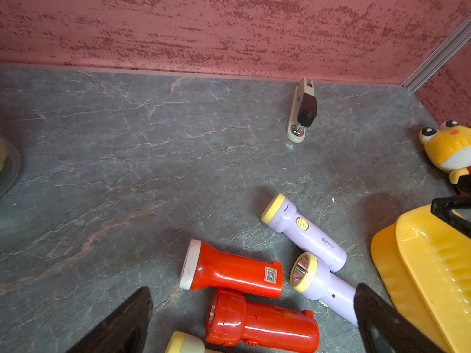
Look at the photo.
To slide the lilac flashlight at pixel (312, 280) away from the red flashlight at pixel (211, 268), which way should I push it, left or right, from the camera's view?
Right.

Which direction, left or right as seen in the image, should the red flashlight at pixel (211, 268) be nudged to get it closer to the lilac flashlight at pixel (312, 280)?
Right.

